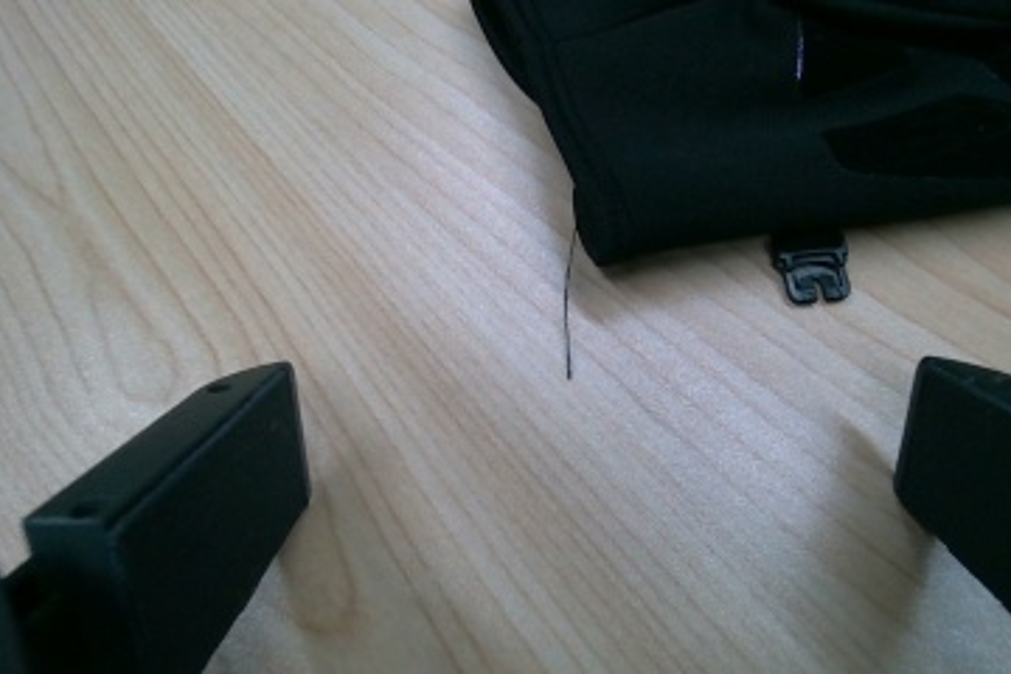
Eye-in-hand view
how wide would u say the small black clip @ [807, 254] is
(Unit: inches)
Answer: 0.5 in
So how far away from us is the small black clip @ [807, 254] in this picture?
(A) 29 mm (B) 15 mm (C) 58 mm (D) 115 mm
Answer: (D) 115 mm
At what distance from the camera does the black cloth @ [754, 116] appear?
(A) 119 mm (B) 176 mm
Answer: (A) 119 mm
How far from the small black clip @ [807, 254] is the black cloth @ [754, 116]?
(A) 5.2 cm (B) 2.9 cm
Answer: (B) 2.9 cm
